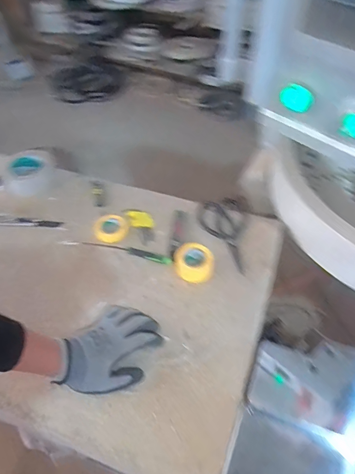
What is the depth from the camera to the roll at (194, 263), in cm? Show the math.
Opposite edges: (194, 242), (194, 283)
True size across the line of sight ≈ 7.9 cm
Size in pixels = 283 - 242 = 41 px
Focal length ≈ 370 px
Distance = focal length · true size / size in pixels = 370 · 7.9 / 41 = 71.3 cm
